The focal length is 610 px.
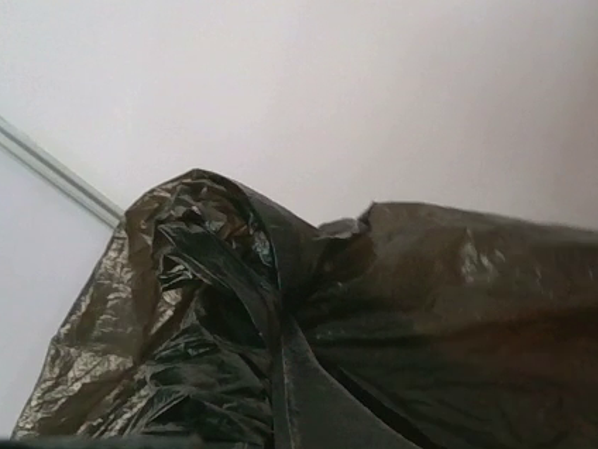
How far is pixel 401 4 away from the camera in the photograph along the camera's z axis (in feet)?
1.76

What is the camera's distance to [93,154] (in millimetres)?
893

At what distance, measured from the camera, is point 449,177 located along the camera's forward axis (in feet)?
2.21

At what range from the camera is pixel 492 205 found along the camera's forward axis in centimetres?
68.2

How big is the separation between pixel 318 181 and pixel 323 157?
0.151 feet

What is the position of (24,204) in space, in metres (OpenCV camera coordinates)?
(-0.417, -0.031, 0.908)

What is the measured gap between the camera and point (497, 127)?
1.964ft

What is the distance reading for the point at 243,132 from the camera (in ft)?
2.41

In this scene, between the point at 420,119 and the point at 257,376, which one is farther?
the point at 420,119

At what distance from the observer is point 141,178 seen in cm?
89.7

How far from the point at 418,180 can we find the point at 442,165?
0.122 feet

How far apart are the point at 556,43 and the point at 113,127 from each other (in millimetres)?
557

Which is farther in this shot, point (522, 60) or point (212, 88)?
point (212, 88)

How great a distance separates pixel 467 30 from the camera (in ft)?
1.75

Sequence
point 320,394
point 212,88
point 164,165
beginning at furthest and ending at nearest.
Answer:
1. point 164,165
2. point 212,88
3. point 320,394

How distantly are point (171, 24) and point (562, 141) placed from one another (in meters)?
0.41

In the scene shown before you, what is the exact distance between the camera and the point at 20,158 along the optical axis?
91.1 cm

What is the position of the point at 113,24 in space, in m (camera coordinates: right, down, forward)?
(-0.206, -0.221, 0.676)

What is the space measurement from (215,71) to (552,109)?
0.35 m

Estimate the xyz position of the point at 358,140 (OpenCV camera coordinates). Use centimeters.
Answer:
(6.5, -9.2, 67.8)

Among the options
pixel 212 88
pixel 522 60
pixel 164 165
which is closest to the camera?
pixel 522 60

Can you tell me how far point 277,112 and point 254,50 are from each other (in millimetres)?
81

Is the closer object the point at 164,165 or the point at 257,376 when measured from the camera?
the point at 257,376
